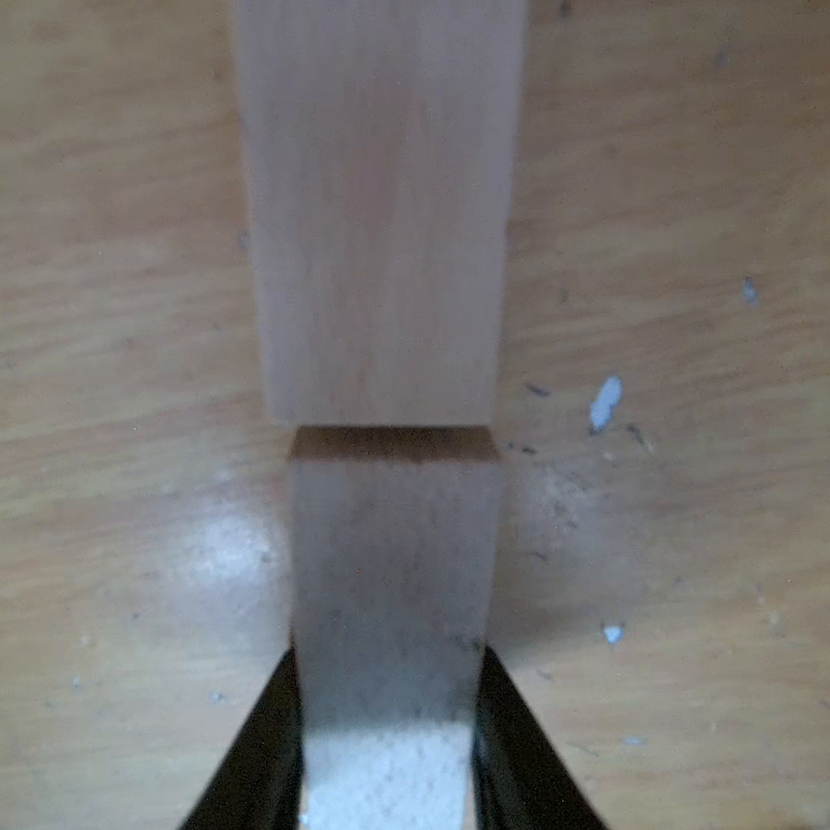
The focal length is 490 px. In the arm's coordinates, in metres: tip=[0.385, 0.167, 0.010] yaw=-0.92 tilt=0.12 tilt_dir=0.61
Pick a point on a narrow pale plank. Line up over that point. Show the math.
Narrow pale plank: pixel (375, 705)
Where the gripper would land: (378, 675)
Offset right in the image ≈ -0.001 m
Offset up in the image ≈ 0.012 m, after correcting for the viewing angle (in raw pixels, the point is below the landing spot)
Image right, in the arm's axes = (cos(yaw), sin(yaw)) = (cos(-0.92), sin(-0.92)) = (0.606, -0.796)
Image up, in the arm's axes = (-sin(yaw), cos(yaw)) = (0.796, 0.606)
Move = offset right * image right + offset up * image up = -0.001 * (0.606, -0.796) + 0.012 * (0.796, 0.606) = (0.009, 0.008) m
New position = tip + move = (0.385, 0.167) + (0.009, 0.008) = (0.394, 0.175) m
Length of the move = sqrt(0.009^2 + 0.008^2) = 0.012 m
Lined up before moving (within 0.02 m)? 0.012 < 0.02, so yes
